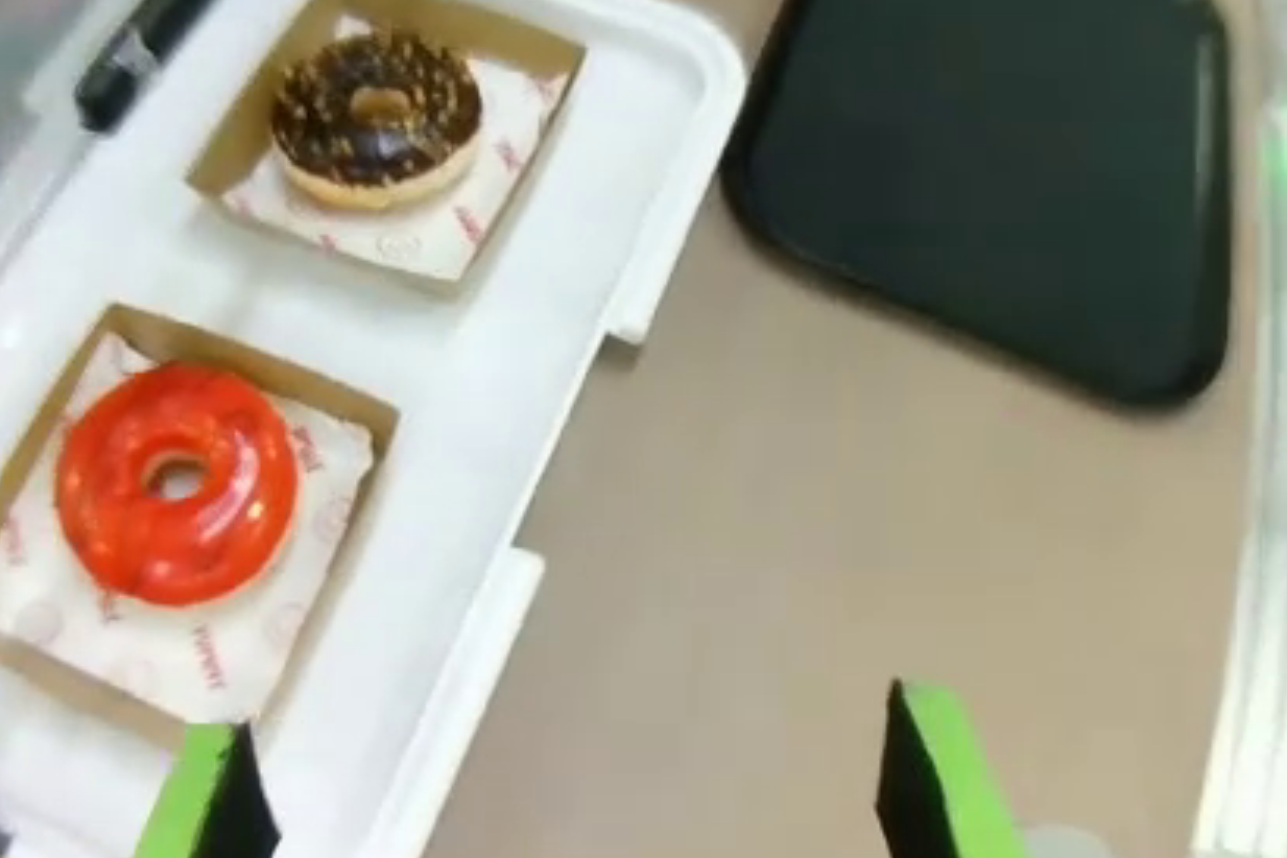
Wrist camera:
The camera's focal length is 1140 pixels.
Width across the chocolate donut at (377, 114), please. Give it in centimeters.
9 cm
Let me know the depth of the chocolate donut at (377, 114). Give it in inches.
19 in
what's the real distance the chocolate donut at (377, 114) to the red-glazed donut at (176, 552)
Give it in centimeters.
21 cm
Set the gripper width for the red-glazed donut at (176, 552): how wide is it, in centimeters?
9 cm
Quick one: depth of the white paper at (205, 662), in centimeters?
40 cm
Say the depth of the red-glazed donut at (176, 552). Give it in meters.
0.39 m
